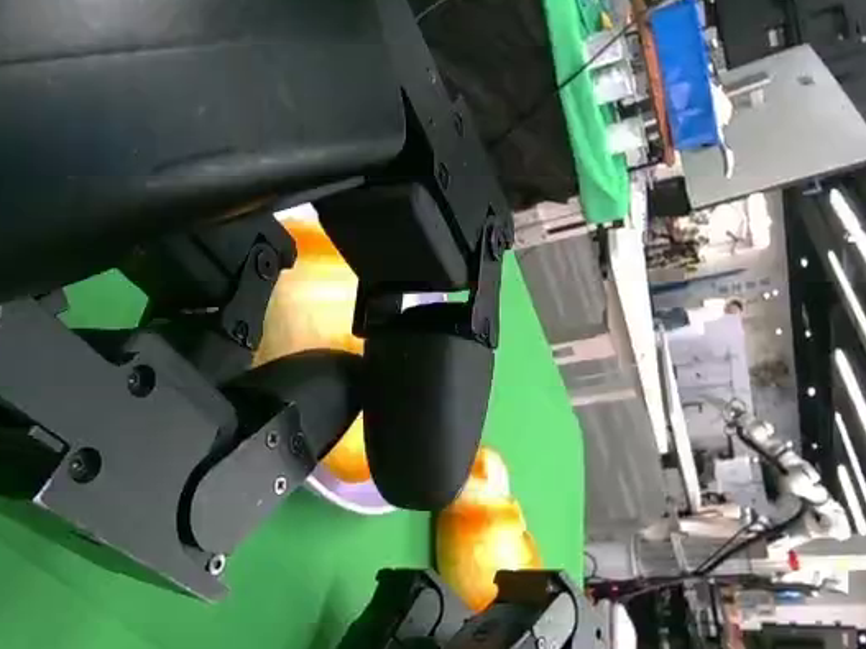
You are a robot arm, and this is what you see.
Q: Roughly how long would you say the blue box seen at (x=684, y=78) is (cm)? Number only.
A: 24.2
